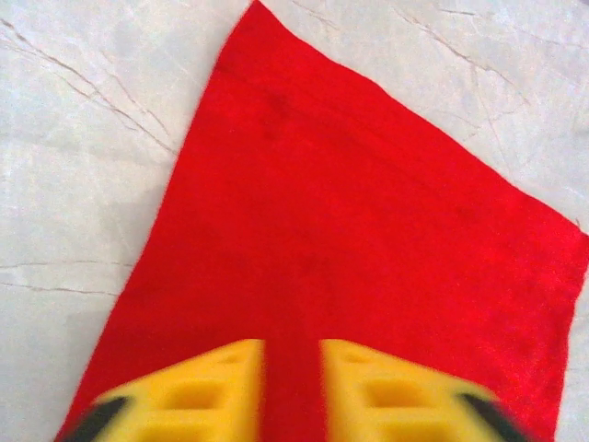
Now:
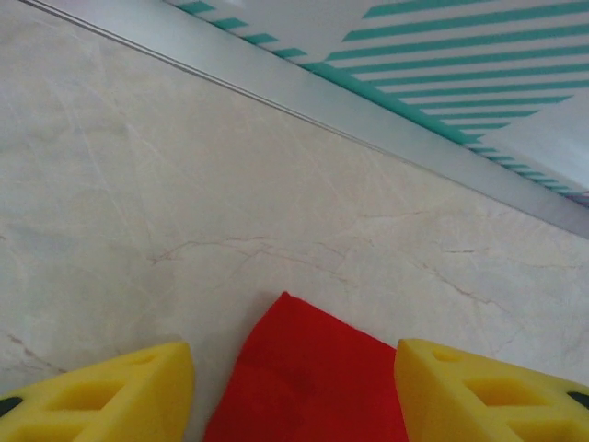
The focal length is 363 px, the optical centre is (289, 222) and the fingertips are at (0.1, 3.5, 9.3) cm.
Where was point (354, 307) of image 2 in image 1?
[335, 48]
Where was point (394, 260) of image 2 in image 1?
[381, 9]
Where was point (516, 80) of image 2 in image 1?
out of view
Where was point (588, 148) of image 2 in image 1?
out of view
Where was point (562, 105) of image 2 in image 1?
out of view
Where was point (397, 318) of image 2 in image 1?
[381, 66]
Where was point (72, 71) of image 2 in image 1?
out of view
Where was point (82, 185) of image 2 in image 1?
out of view
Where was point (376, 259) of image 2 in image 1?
[361, 5]
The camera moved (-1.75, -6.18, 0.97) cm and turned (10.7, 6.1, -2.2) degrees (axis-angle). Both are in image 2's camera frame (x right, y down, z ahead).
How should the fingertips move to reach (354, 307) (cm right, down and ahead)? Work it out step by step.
Match in image 1: (335, 48)
Lens distortion: small
Corrected for the turn = (335, 48) rotated by (-10.7, -6.1, 2.2) degrees = (299, 127)
Disparity in y = 127 − 307 = -180 px
Pixels from centre = 127 − 222 = -95 px
Depth = (focal length × move down − pixels from centre × move ahead) ÷ disparity = (363 × (-6.18) − (-95) × 0.97) ÷ (-180) = (-2243.34 − (-92.15)) ÷ (-180) = -2151.19 ÷ (-180) = 12.0 cm
Right of the camera = (x − centre x) × depth ÷ focal length = (354 − 289) × 12.0 ÷ 363 = 2.1 cm
Down from the camera = (y − centre y) × depth ÷ focal length = (307 − 222) × 12.0 ÷ 363 = 2.8 cm
From the fingertips = (right, down, depth) − fingertips = (2.1, 2.8, 12.0) − (0.1, 3.5, 9.3) = (2.0, -0.7, 2.7) cm
Between the fingers? no
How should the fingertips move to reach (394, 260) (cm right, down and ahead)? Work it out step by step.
Match in image 1: (381, 9)
Lens distortion: small
Corrected for the turn = (381, 9) rotated by (-10.7, -6.1, 2.2) degrees = (341, 98)
Disparity in y = 98 − 260 = -162 px
Pixels from centre = 98 − 222 = -124 px
Depth = (focal length × move down − pixels from centre × move ahead) ÷ disparity = (363 × (-6.18) − (-124) × 0.97) ÷ (-162) = (-2243.34 − (-120.28)) ÷ (-162) = -2123.06 ÷ (-162) = 13.1 cm
Right of the camera = (x − centre x) × depth ÷ focal length = (394 − 289) × 13.1 ÷ 363 = 3.8 cm
Down from the camera = (y − centre y) × depth ÷ focal length = (260 − 222) × 13.1 ÷ 363 = 1.4 cm
From the fingertips = (right, down, depth) − fingertips = (3.8, 1.4, 13.1) − (0.1, 3.5, 9.3) = (3.7, -2.1, 3.8) cm
Between the fingers? no
